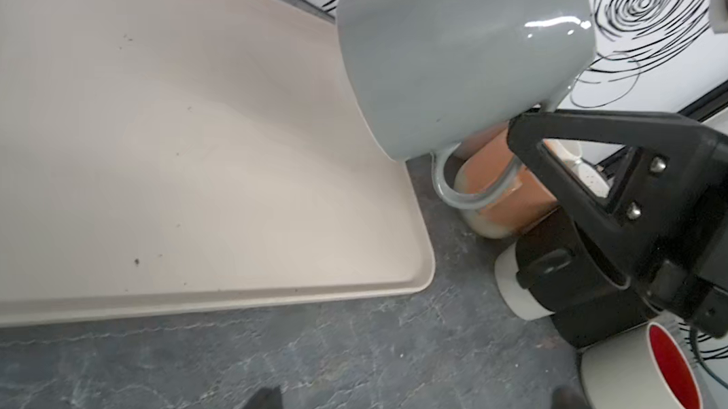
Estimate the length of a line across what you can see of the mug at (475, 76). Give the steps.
Actual size ≈ 10.2 cm
Opposite edges: (365, 118), (593, 32)
Apparent size = √((593 − 365)² + (118 − 32)²) = 244 px
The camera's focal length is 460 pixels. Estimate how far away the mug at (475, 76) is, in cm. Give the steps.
Depth = focal length × actual size ÷ apparent size = 460 × 10.2 ÷ 244 = 19.2 cm
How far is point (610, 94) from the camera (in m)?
0.790
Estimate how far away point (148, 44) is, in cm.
31.7
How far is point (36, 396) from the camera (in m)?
0.189
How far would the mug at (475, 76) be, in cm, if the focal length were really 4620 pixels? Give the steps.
Depth = focal length × actual size ÷ apparent size = 4620 × 10.2 ÷ 244 = 193.1 cm
